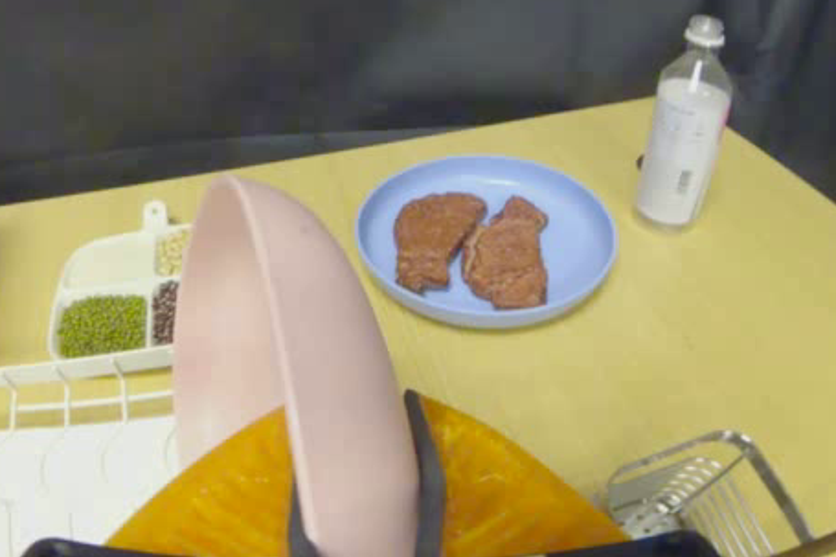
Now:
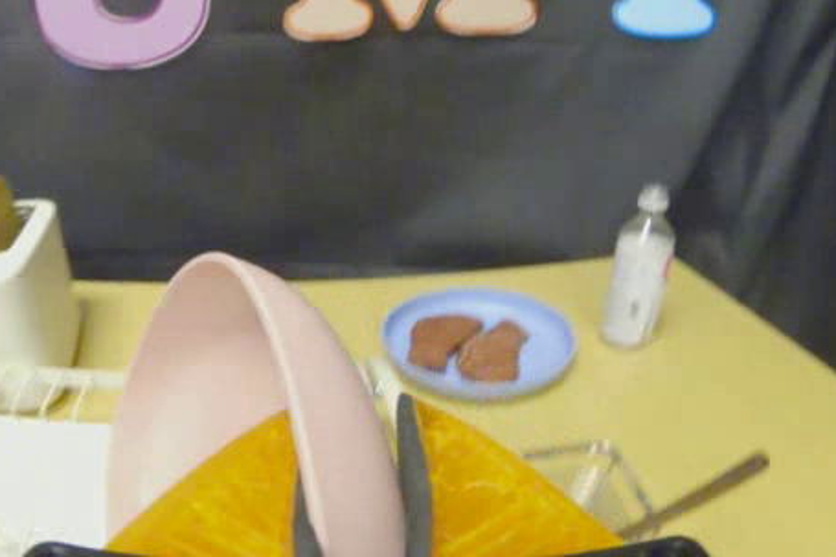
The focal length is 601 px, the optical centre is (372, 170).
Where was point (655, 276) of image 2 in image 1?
[709, 136]
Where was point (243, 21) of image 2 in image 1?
out of view
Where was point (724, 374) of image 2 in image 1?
[786, 259]
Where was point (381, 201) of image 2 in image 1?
[329, 55]
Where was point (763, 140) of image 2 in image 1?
out of view
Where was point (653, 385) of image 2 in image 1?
[712, 280]
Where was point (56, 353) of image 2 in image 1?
out of view
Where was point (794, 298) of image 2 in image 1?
[807, 152]
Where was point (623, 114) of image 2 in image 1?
out of view
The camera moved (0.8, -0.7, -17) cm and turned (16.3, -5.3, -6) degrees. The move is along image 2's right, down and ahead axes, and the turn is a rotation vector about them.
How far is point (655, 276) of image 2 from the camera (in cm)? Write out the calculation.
In image 1: (709, 136)
Lens distortion: too large to triangulate
Estimated depth ≈ 53.2 cm
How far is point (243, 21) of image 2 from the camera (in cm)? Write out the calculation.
In image 1: out of view, so can't triangulate
Estimated depth ≈ 73.9 cm
